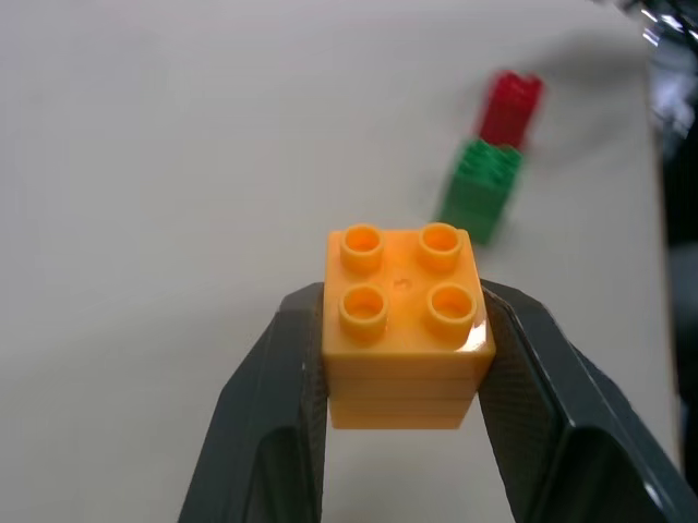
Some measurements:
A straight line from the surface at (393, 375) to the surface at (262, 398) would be 29 millimetres long.
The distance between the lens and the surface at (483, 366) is 80 millimetres.
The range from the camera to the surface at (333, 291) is 87 millimetres.
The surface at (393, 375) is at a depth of 83 millimetres.
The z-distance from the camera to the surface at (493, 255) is 204 millimetres.
